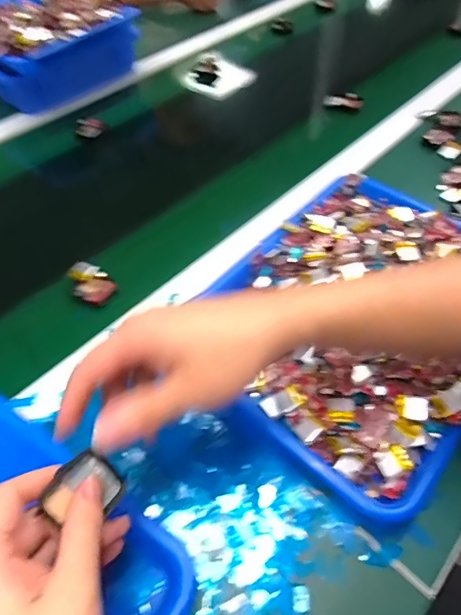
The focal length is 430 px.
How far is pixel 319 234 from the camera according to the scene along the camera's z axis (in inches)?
17.82

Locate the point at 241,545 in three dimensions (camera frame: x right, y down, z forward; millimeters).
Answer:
(8, 173, 317)

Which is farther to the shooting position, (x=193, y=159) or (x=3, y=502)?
(x=193, y=159)

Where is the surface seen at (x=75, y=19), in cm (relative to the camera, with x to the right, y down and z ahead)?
(-22.8, -42.3, 63.9)

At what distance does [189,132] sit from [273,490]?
1488mm

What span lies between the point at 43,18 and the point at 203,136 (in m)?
1.093

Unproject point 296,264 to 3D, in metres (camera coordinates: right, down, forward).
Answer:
(0.068, -0.045, 0.449)

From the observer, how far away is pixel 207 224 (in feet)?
3.385

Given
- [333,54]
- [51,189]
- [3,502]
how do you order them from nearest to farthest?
1. [3,502]
2. [51,189]
3. [333,54]

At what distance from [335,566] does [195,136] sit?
61.32 inches

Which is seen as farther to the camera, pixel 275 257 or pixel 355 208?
pixel 355 208

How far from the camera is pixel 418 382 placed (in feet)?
1.151

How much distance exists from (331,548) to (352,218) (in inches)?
13.30

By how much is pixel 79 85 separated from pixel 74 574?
718 millimetres

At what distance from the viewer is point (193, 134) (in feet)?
5.288

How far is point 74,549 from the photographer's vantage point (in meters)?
0.224

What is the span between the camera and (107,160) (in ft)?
2.657

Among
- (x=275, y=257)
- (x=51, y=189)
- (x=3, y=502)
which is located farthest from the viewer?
(x=51, y=189)

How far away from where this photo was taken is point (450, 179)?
556 millimetres

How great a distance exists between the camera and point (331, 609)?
29.5cm

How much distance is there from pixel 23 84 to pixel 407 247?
0.585 meters

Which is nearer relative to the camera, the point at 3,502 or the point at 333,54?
the point at 3,502

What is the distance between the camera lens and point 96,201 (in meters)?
0.836
